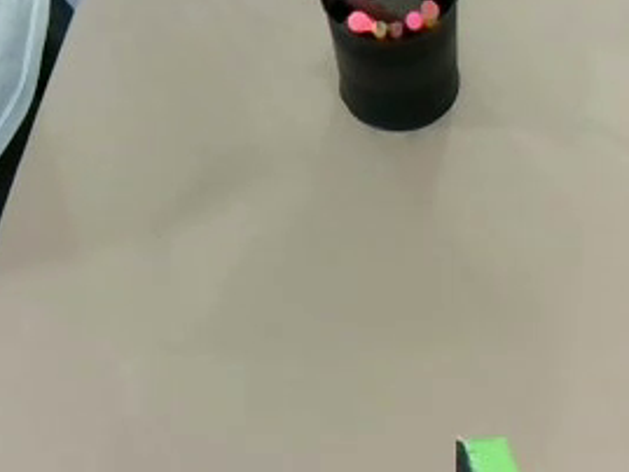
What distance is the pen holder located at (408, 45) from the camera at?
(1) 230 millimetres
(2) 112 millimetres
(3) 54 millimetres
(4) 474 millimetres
4
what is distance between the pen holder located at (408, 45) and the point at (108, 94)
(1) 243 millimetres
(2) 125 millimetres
1
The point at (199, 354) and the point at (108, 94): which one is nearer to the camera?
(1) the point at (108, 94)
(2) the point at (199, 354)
2
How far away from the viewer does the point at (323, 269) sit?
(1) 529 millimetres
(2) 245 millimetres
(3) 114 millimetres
1
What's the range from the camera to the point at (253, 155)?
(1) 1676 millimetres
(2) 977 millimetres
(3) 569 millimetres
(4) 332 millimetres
3
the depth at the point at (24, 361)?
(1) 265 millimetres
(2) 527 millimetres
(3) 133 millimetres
2
